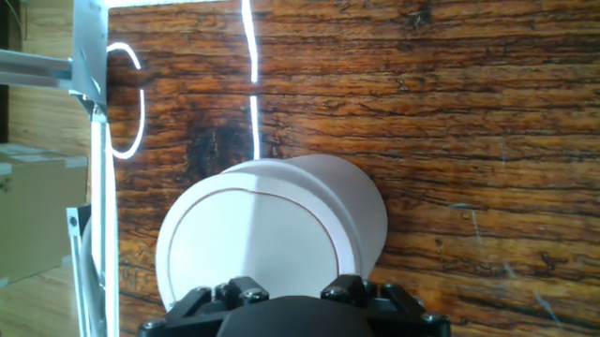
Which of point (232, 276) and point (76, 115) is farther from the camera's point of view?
point (76, 115)

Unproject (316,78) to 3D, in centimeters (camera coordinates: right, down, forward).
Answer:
(1.3, -8.3, 40.7)

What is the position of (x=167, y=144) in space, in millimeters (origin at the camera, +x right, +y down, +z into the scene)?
(-151, -22, 474)

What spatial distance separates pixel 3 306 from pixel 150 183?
2.16 meters

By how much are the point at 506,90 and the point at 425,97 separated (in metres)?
0.06

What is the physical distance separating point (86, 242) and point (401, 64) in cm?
43.4

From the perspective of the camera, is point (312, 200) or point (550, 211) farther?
point (550, 211)

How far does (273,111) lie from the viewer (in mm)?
425

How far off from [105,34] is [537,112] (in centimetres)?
45.2

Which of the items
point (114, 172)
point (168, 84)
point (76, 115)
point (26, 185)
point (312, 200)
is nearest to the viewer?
point (312, 200)

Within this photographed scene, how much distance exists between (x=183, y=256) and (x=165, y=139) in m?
0.23

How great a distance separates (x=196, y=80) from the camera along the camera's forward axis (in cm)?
45.3

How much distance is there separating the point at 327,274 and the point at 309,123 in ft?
0.61

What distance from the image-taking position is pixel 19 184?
151.8cm

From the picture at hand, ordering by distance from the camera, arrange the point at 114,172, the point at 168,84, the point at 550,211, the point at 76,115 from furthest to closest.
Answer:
the point at 76,115, the point at 114,172, the point at 168,84, the point at 550,211

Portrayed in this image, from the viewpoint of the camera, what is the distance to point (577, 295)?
1.136 ft

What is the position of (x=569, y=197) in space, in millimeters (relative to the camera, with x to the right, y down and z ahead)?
(214, 26, 342)

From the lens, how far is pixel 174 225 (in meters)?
0.27

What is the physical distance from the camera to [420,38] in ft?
1.22

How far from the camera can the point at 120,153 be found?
19.61 inches

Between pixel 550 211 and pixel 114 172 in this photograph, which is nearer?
pixel 550 211

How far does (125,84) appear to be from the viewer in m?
0.49

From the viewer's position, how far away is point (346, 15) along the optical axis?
39.1 centimetres
